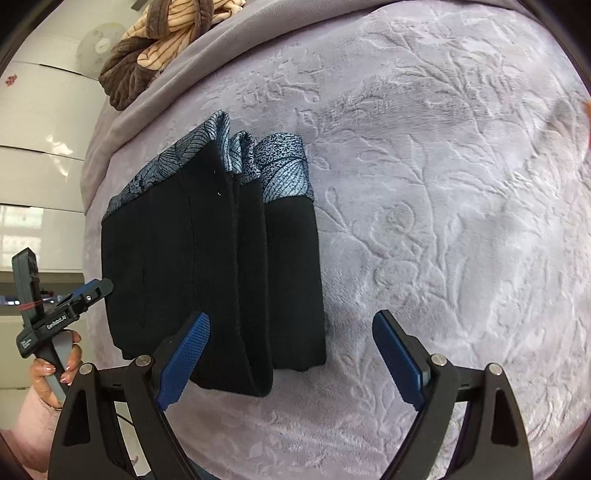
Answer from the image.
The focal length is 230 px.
**Question:** Which is closer to where the photo was taken from, the spot at x=418, y=286 or the spot at x=296, y=192?
A. the spot at x=296, y=192
B. the spot at x=418, y=286
**Answer:** B

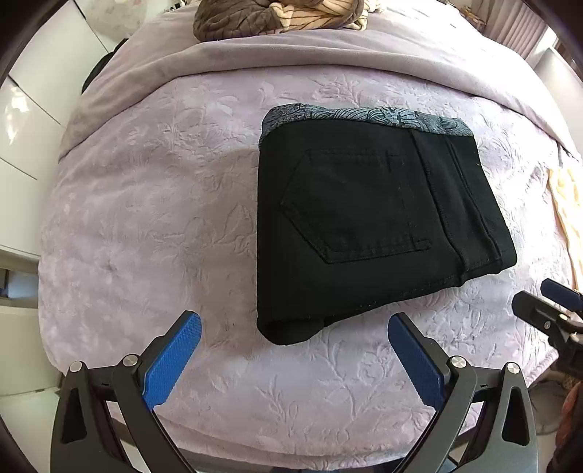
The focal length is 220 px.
**Question:** Which is closer to where the photo was taken from, the spot at x=390, y=395 or the spot at x=299, y=92?
A. the spot at x=390, y=395
B. the spot at x=299, y=92
**Answer:** A

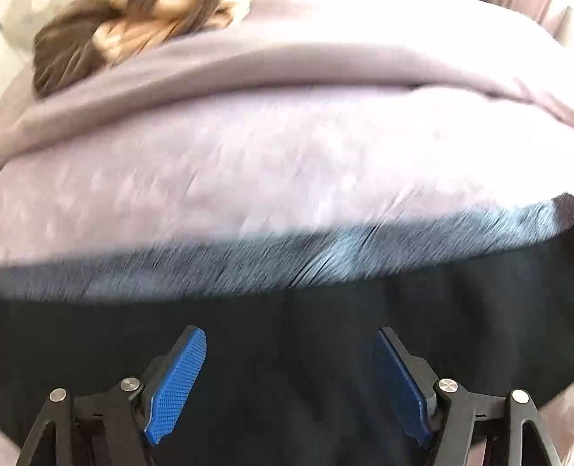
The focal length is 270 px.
**Question:** Which is closer to where the photo was taken from, the spot at x=369, y=301 or the spot at x=446, y=107?
A. the spot at x=369, y=301
B. the spot at x=446, y=107
**Answer:** A

